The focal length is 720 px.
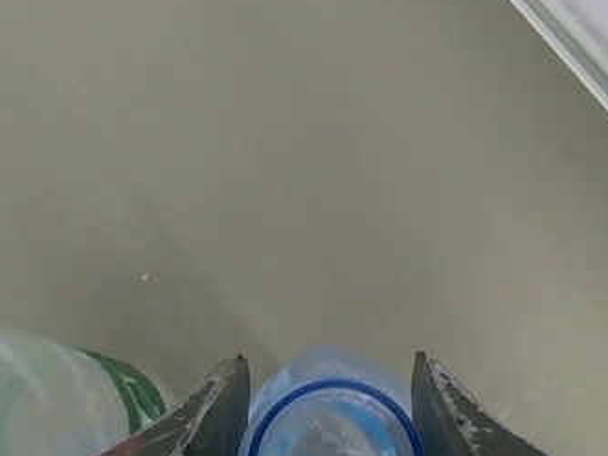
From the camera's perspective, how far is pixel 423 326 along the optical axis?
33.7cm

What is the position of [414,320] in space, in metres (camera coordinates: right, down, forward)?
(0.052, 0.044, 0.337)

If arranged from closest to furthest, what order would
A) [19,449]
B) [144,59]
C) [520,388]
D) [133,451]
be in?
[133,451], [19,449], [520,388], [144,59]

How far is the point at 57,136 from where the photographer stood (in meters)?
0.367

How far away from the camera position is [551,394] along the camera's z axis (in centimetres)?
32.6

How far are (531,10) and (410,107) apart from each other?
87 millimetres

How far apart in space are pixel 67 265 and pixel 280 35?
15.7 cm

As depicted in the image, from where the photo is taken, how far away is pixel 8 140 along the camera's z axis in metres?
0.367

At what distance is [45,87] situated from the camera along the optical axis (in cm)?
37.4

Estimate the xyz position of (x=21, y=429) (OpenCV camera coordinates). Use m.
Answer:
(-0.062, 0.044, 0.160)

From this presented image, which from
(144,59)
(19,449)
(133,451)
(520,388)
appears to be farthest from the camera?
(144,59)

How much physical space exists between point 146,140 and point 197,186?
1.39 inches

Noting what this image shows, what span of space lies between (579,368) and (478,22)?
0.184m

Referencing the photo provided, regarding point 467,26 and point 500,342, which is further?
point 467,26

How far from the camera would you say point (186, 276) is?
346 millimetres

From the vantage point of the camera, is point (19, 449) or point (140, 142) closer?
point (19, 449)

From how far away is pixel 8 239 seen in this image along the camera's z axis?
0.354 m

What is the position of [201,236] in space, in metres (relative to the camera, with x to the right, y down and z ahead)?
(-0.049, 0.004, 0.351)

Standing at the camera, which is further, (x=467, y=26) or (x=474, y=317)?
(x=467, y=26)

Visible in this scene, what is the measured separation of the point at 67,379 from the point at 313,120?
211mm

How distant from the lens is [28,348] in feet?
0.594

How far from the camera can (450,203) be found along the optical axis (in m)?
0.352

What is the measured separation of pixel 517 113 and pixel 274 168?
0.126 metres
